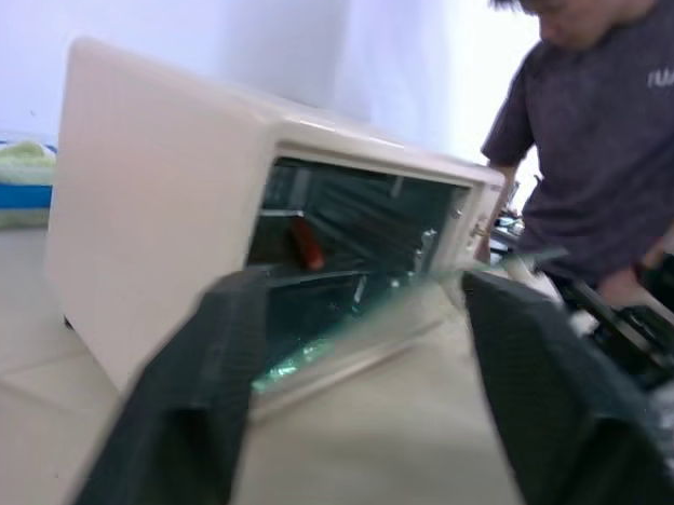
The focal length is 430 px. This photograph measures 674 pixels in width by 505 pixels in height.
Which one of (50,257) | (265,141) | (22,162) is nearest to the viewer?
(265,141)

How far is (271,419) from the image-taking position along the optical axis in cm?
29.0

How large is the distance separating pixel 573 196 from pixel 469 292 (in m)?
0.937

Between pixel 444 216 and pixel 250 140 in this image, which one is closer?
pixel 250 140

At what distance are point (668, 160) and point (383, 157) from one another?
87.9 cm

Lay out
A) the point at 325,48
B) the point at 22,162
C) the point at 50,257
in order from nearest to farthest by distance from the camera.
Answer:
the point at 50,257 → the point at 22,162 → the point at 325,48

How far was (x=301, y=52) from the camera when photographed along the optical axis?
2.696ft

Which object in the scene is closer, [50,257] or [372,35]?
[50,257]

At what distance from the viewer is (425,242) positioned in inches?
17.58

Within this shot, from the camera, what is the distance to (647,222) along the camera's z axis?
87.7 cm

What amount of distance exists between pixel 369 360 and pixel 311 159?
237 millimetres

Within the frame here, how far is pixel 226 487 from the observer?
70 mm

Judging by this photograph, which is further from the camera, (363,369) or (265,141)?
(363,369)

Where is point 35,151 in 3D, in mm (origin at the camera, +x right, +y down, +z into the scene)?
(-325, -109, 452)

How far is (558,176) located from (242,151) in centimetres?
89.5

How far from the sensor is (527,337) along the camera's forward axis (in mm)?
74

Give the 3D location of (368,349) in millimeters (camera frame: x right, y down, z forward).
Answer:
(29, 87, 385)

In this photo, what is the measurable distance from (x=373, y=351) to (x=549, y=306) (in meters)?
0.322

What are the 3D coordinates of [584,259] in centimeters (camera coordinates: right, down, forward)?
(53.1, 1.5, 90.8)

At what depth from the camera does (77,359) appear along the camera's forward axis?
285mm

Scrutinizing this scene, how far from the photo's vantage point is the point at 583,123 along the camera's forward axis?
2.828 feet

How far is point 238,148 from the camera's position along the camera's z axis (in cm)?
17.8

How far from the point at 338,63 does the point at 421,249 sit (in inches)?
23.37
